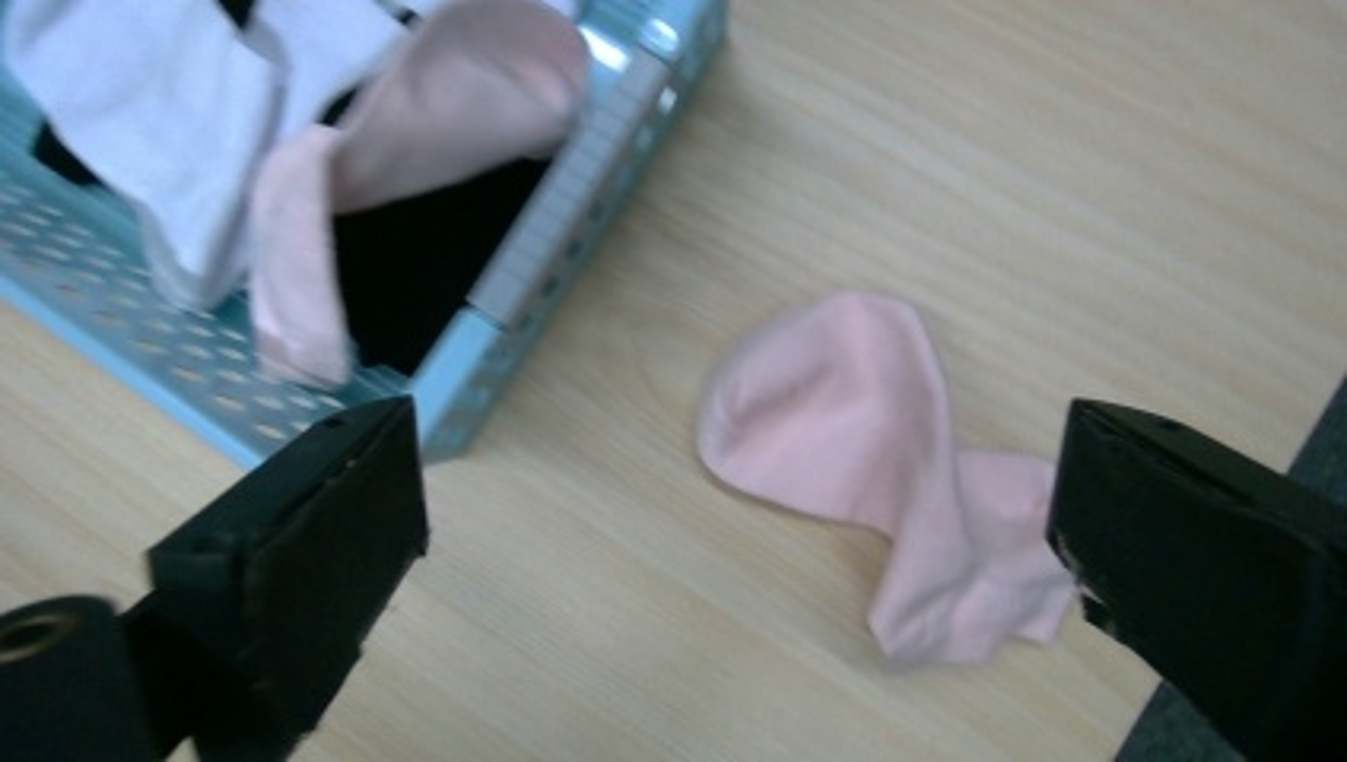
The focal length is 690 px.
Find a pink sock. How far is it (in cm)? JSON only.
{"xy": [875, 461], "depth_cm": 24.1}
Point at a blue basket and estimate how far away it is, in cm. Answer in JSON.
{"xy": [525, 252], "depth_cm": 17.2}
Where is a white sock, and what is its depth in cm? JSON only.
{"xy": [144, 109], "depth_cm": 25.5}
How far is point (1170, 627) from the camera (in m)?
0.07
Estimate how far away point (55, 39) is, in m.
0.28
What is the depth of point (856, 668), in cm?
23.7
